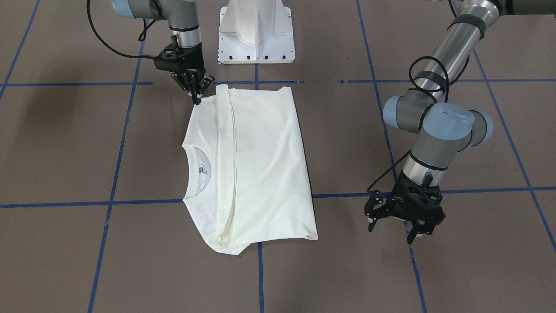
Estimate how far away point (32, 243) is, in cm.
75.6
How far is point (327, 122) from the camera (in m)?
0.944
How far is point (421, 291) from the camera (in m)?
0.750
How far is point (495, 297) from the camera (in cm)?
75.3
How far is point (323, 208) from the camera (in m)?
0.831
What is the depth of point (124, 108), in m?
0.930
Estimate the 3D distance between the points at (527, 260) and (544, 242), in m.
0.079
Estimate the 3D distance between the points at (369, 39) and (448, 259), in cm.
77.9
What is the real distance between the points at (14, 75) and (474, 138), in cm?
130.6
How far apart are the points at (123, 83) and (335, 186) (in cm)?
74.9
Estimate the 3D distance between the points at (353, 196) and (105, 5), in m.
1.120
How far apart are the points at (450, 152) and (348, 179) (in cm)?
35.4
